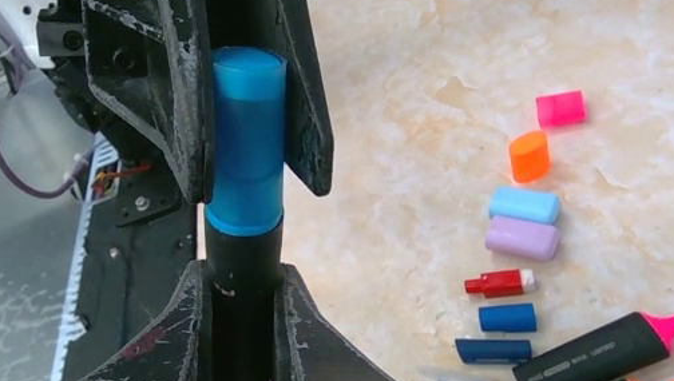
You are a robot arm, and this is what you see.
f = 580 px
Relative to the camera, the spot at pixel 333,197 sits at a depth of 47.2 centimetres.
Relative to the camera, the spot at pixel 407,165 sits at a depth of 46.8 centimetres.
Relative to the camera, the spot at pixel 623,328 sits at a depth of 32.6 centimetres.
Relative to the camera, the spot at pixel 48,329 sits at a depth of 47.4 centimetres.
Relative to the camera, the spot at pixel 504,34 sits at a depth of 52.4 centimetres.
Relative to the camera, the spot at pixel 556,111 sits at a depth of 43.6 centimetres.
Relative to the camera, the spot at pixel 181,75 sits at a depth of 10.6 centimetres.
